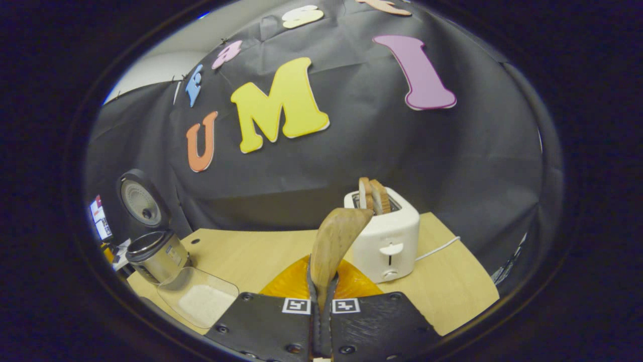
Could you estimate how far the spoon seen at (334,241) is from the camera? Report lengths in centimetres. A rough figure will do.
around 9 centimetres
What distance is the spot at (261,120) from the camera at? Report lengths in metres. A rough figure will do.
around 0.48 metres
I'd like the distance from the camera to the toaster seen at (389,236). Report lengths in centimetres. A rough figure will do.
around 21 centimetres
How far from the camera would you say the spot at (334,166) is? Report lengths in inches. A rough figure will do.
around 18 inches
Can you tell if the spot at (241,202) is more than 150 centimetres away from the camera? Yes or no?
no
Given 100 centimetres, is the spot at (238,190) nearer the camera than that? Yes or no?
yes
